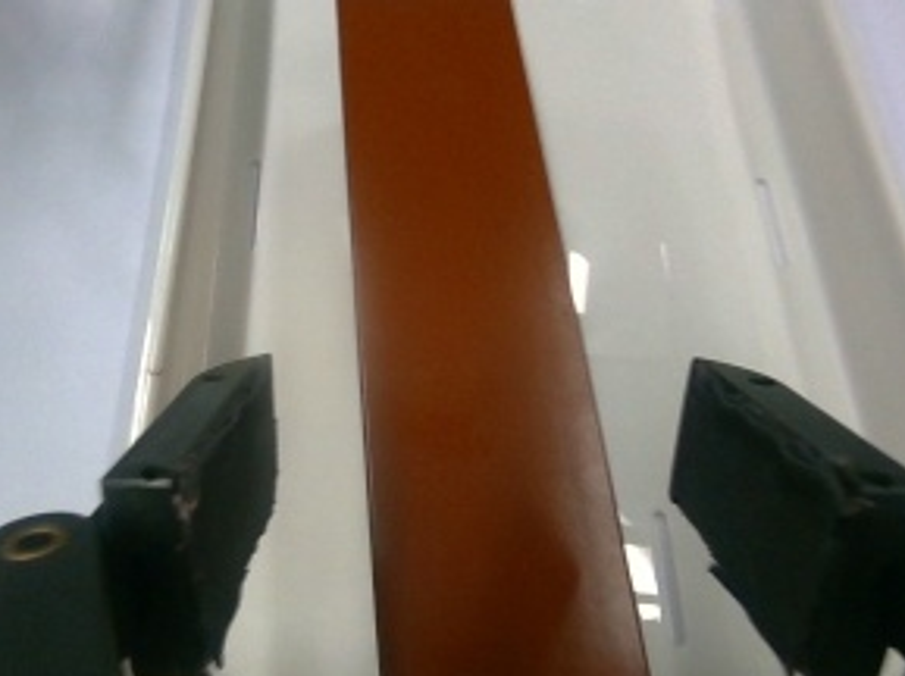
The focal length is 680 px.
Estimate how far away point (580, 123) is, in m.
0.24
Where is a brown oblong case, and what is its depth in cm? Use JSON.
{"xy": [508, 627], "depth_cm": 12.3}
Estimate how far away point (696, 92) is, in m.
0.25
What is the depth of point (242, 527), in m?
0.08
